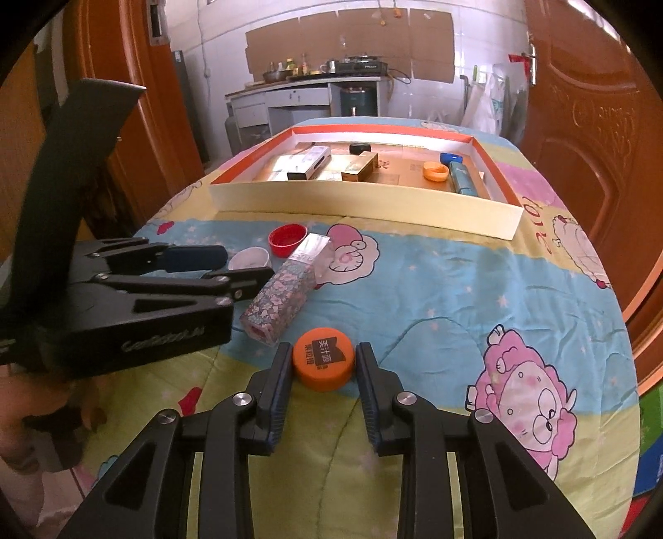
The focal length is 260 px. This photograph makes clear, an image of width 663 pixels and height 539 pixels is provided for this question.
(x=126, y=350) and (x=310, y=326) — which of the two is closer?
(x=126, y=350)

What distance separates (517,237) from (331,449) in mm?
218

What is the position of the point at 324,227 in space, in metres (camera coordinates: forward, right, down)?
(0.206, -0.002, -0.046)

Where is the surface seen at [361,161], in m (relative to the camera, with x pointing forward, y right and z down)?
(0.250, 0.038, -0.130)

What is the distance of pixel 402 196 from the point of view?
18.5 cm

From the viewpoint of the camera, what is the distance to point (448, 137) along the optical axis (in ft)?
1.009

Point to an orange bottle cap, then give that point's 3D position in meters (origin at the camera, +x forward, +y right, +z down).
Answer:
[324,364], at (0.109, -0.001, 0.035)

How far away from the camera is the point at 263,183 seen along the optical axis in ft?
0.699

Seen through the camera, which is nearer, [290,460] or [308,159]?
[290,460]

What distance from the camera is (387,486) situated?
81 mm

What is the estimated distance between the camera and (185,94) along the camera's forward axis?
1816mm

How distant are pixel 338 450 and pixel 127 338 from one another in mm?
95

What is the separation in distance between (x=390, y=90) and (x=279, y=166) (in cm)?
183.2

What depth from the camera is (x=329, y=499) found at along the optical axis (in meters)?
0.080

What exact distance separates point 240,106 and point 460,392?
2.171 m

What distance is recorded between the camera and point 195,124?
2130mm

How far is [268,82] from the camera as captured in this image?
55.39 inches

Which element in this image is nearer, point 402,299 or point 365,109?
point 402,299
